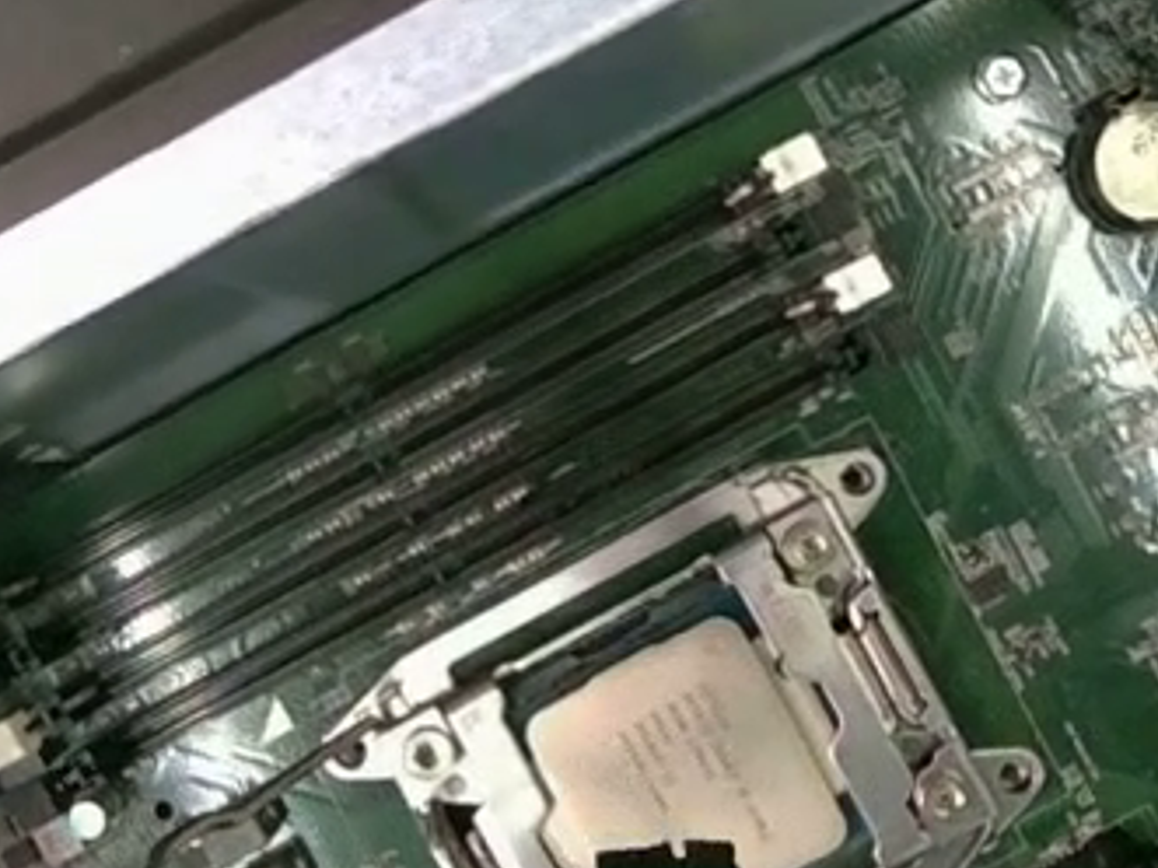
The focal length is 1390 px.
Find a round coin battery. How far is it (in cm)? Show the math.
Position in the image: (1138, 155)
Edge pixels: (1144, 99), (1144, 232)
Span in the image = 232 - 99 = 133 px
Physical span ≈ 2.1 cm
Distance from the camera = focal length * physical span / span in the image = 1390 * 2.1 / 133 = 21.9 cm
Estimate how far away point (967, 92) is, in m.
0.228
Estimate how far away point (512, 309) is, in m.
0.225
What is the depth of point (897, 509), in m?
0.228
